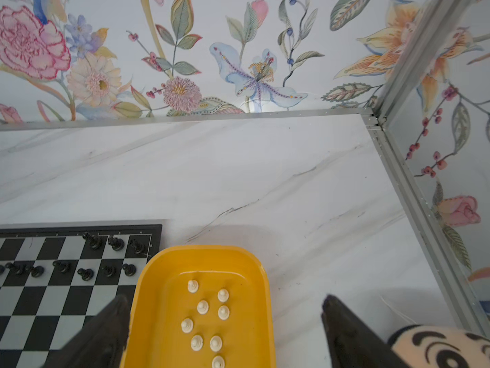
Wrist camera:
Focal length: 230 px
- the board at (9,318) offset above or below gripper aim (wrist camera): 215mm down
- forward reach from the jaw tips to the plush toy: 47mm
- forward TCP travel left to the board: 139mm
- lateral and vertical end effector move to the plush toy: 212mm right / 139mm down
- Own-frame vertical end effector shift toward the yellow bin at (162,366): Down
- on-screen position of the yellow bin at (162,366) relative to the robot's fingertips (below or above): Below
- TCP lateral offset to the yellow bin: 73mm left
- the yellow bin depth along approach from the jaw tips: 93mm
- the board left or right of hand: Left
